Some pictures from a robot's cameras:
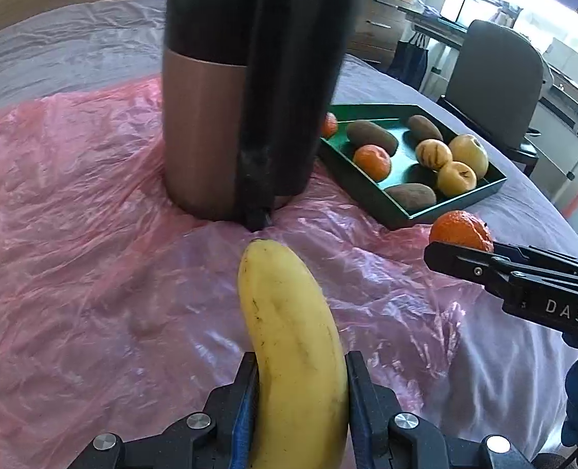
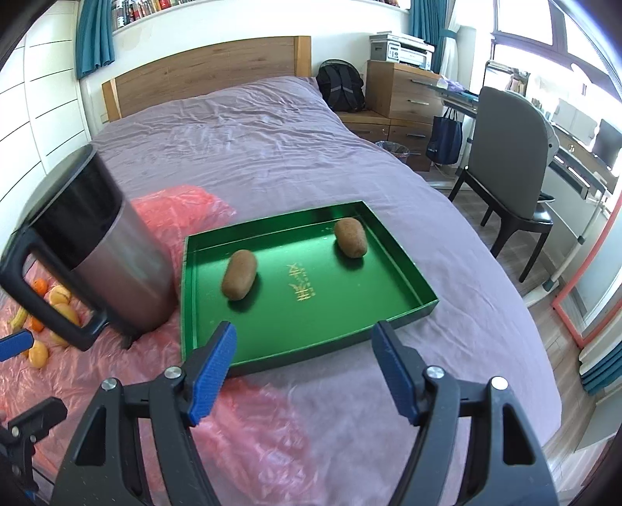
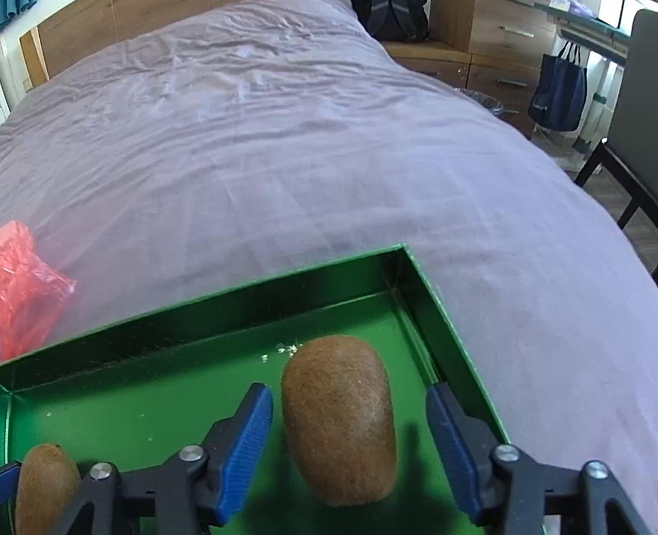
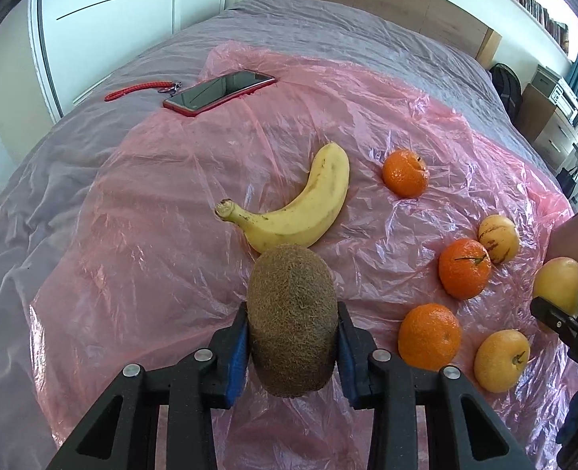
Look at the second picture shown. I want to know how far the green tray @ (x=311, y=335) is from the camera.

~26 cm

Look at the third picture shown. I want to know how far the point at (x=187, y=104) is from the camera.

~42 cm

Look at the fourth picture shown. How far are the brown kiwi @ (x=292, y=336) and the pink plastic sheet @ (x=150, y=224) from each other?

~12 cm

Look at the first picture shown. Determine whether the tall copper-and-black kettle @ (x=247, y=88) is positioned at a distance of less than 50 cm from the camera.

yes

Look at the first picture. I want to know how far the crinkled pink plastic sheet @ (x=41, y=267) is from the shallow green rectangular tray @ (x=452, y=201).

~40 cm

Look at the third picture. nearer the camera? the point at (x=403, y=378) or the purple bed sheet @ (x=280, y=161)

the point at (x=403, y=378)

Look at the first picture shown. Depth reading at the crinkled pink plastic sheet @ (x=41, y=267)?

~20 cm

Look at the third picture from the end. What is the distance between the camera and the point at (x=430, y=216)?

~42 cm

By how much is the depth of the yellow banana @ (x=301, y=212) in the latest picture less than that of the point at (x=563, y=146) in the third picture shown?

110 cm

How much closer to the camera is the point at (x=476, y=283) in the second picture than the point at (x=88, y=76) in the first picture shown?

17 cm

